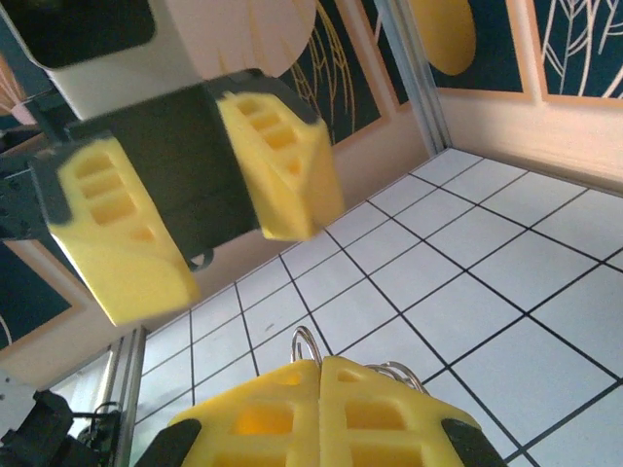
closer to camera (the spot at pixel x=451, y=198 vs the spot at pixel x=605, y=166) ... the spot at pixel x=605, y=166
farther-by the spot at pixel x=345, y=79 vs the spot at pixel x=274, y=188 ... 0.603 metres
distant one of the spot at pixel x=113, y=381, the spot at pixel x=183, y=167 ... the spot at pixel x=113, y=381
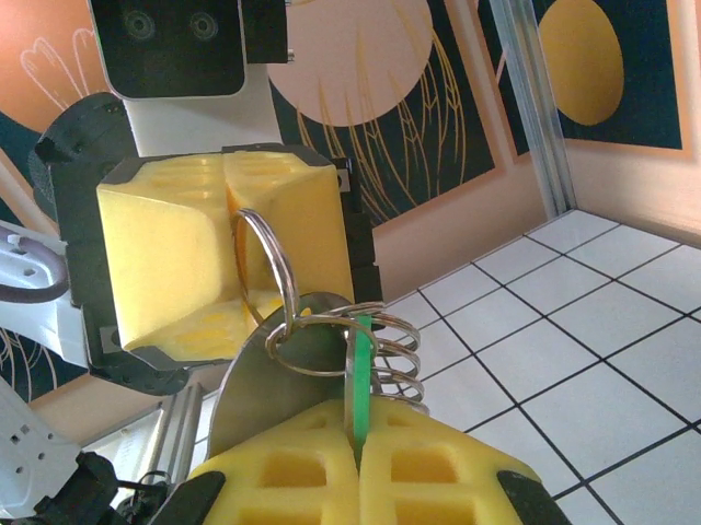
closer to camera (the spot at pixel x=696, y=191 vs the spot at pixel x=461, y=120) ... the spot at pixel x=696, y=191
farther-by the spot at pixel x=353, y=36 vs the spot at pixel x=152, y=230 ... 0.557 metres
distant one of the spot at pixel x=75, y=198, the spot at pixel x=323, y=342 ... the spot at pixel x=75, y=198
